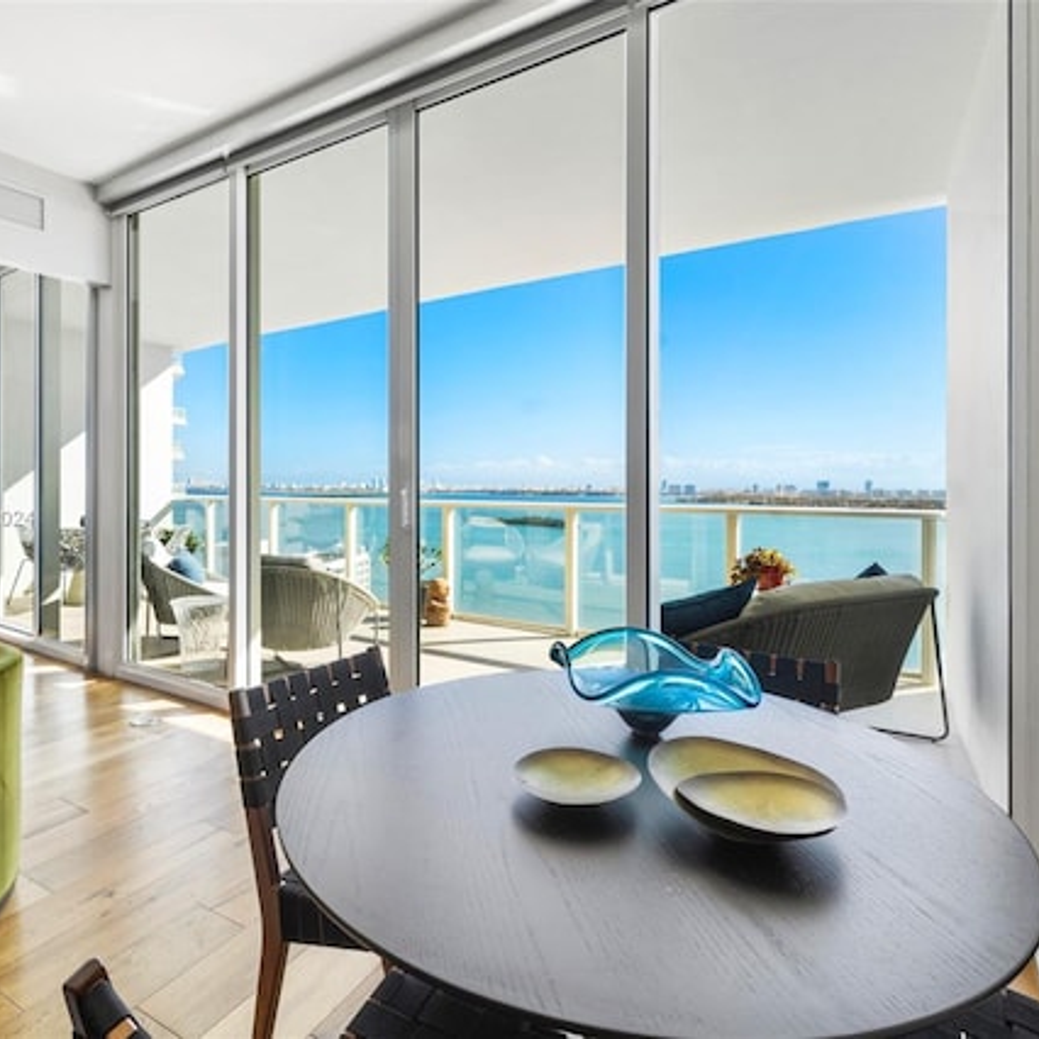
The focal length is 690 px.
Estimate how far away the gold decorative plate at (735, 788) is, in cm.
89.1
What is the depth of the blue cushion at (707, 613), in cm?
250.2
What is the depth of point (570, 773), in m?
0.96
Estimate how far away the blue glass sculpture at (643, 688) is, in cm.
114.6
